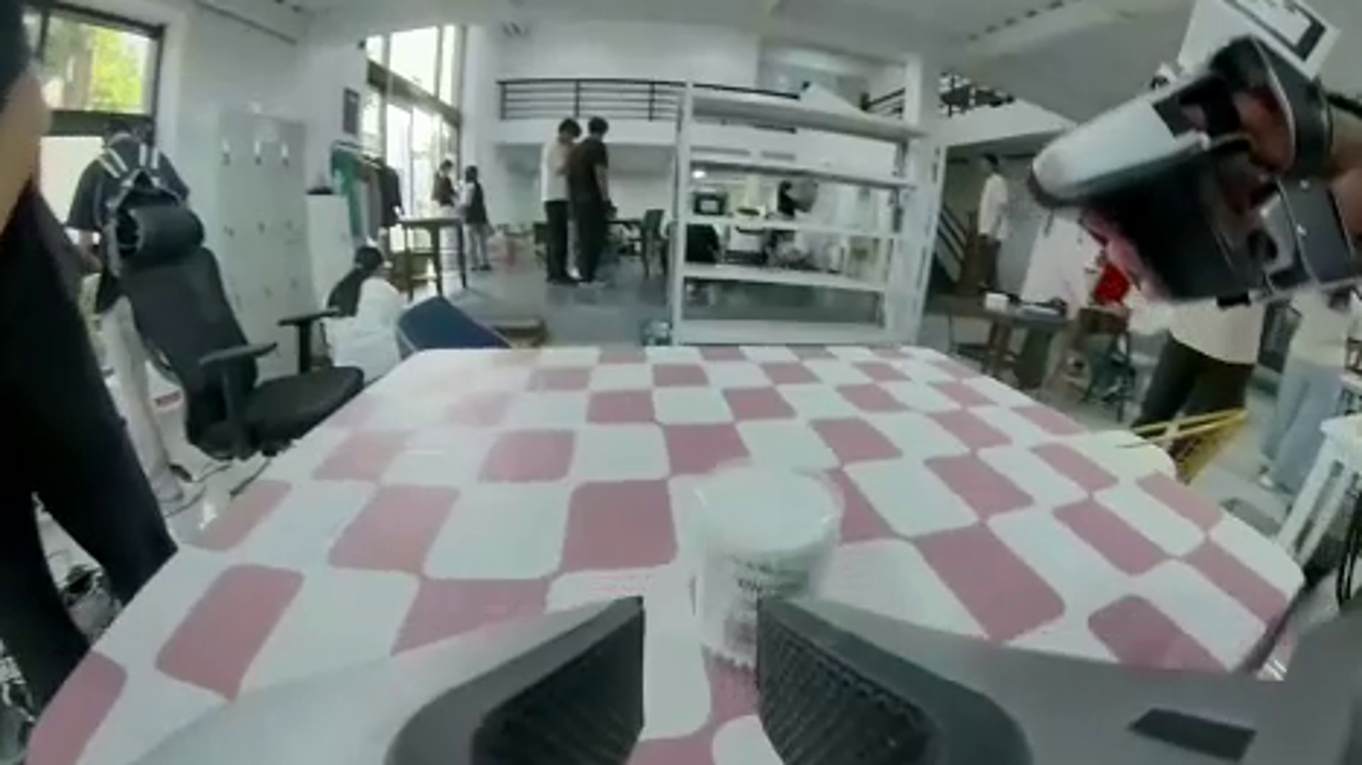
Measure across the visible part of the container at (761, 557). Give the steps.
True size: about 4.8 cm
Edge pixels: (694, 570), (822, 570)
Size in pixels = 822 - 694 = 128 px
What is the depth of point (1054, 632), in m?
0.178
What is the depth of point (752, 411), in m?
0.428
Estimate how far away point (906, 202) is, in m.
3.551
